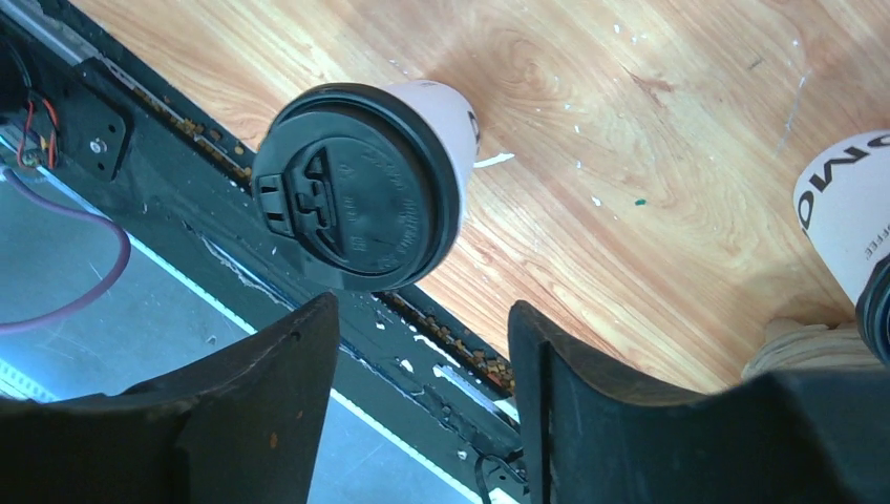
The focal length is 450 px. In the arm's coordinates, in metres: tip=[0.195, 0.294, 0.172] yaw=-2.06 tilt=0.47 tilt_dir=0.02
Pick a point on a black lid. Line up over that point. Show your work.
Black lid: at (357, 194)
Where the gripper would land: (450, 249)
Error right in the picture ≈ -0.036 m
Error up in the picture ≈ 0.023 m
Picture right, in the arm's axes = (cos(yaw), sin(yaw)) = (cos(-2.06), sin(-2.06)) = (-0.470, -0.883)
Picture up, in the arm's axes = (-sin(yaw), cos(yaw)) = (0.883, -0.470)
Move = error right × picture right + error up × picture up = -0.036 × (-0.470, -0.883) + 0.023 × (0.883, -0.470) = (0.037, 0.021) m
Target = tip + move = (0.195, 0.294) + (0.037, 0.021) = (0.232, 0.315) m
Length of the move = √(0.037² + 0.021²) = 0.043 m
Lined up before the move (within 0.02 m)? 0.043 ≥ 0.02, so no
